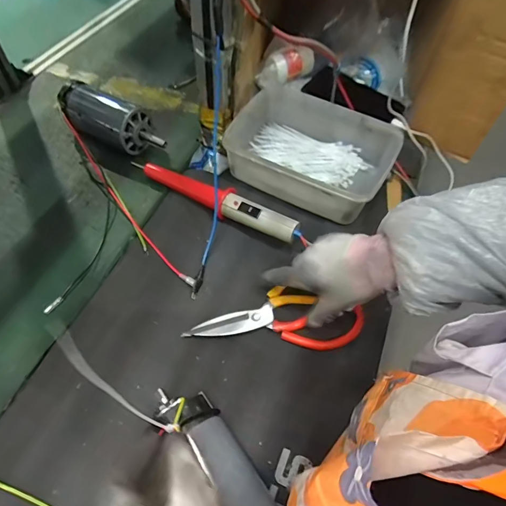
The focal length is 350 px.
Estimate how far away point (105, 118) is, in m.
0.54
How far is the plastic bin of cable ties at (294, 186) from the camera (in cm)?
51.2
